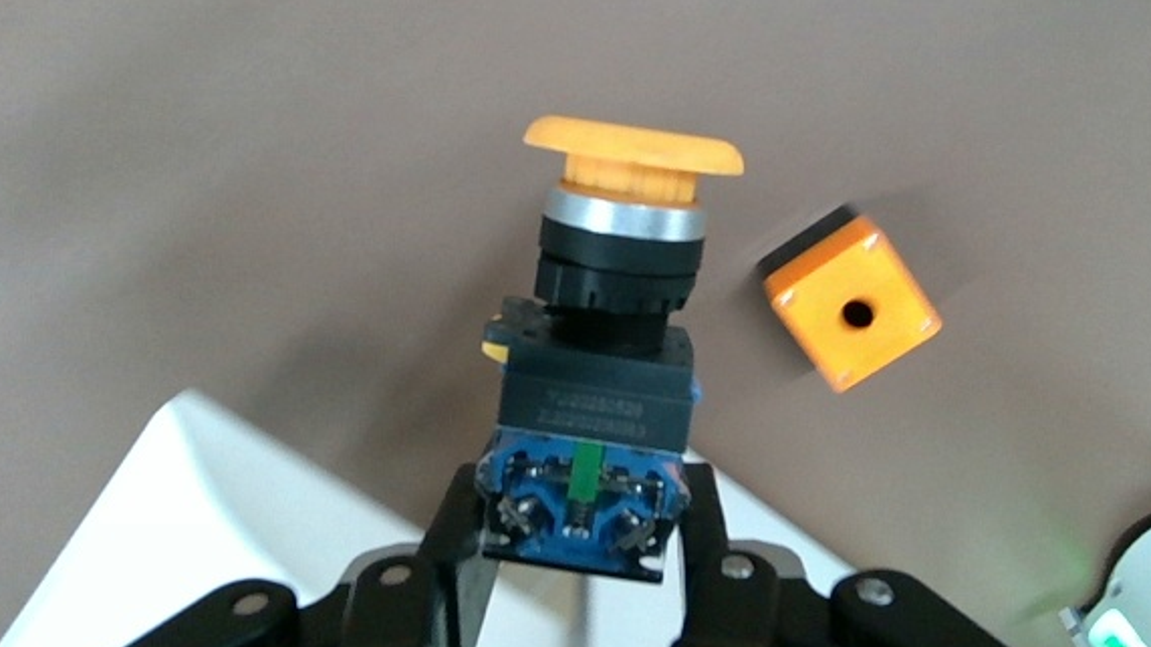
(1) How wide is the orange box, for grasping purposes in meters?
Solution: 0.077 m.
(2) Where along the depth axis is the orange box, counting from the camera in meters?
Solution: 0.460 m.
